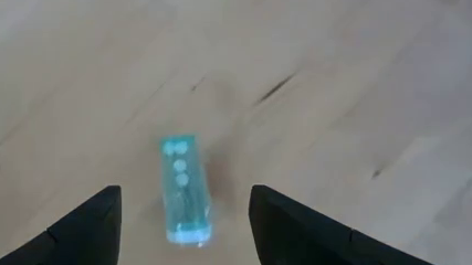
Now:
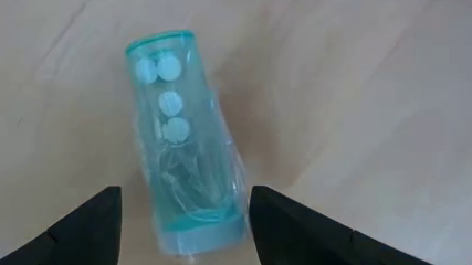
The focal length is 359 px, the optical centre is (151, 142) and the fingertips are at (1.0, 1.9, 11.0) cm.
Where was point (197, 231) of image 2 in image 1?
[188, 232]
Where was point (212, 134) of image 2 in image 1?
[200, 183]
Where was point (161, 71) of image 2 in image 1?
[176, 149]
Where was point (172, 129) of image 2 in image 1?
[180, 179]
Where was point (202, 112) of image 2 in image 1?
[196, 172]
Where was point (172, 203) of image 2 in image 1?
[177, 218]
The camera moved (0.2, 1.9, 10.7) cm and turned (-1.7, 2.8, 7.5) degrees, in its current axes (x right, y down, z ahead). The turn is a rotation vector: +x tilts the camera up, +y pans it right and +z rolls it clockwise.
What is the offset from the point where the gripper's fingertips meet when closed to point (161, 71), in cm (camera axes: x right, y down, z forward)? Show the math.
In image 1: (176, 149)
Lens distortion: small
With the camera's turn undone = (176, 149) rotated by (1.7, -2.8, -7.5) degrees = (158, 136)
Parallax in y = 136 − 71 = 65 px
Pixels from centre = 136 − 142 = -6 px
Depth = (focal length × move down − pixels from centre × move ahead) ÷ parallax = (359 × 1.9 − (-6) × 10.7) ÷ 65 = (682.1 − (-64.2)) ÷ 65 = 746.3 ÷ 65 = 11.5 cm
Right of the camera = (x − centre x) × depth ÷ focal length = (161 − 151) × 11.5 ÷ 359 = 0.3 cm
Down from the camera = (y − centre y) × depth ÷ focal length = (71 − 142) × 11.5 ÷ 359 = -2.3 cm
From the fingertips = (right, down, depth) − fingertips = (0.3, -2.3, 11.5) − (1.0, 1.9, 11.0) = (-0.7, -4.2, 0.5) cm
Would closing now pinch that exact spot? no
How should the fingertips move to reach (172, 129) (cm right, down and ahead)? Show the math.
In image 1: (180, 179)
Lens distortion: small
With the camera's turn undone = (180, 179) rotated by (1.7, -2.8, -7.5) degrees = (166, 165)
Parallax in y = 165 − 129 = 36 px
Pixels from centre = 165 − 142 = 23 px
Depth = (focal length × move down − pixels from centre × move ahead) ÷ parallax = (359 × 1.9 − 23 × 10.7) ÷ 36 = (682.1 − 246.1) ÷ 36 = 436 ÷ 36 = 12.1 cm
Right of the camera = (x − centre x) × depth ÷ focal length = (172 − 151) × 12.1 ÷ 359 = 0.7 cm
Down from the camera = (y − centre y) × depth ÷ focal length = (129 − 142) × 12.1 ÷ 359 = -0.4 cm
From the fingertips = (right, down, depth) − fingertips = (0.7, -0.4, 12.1) − (1.0, 1.9, 11.0) = (-0.3, -2.3, 1.1) cm
Would closing now pinch that exact spot? no
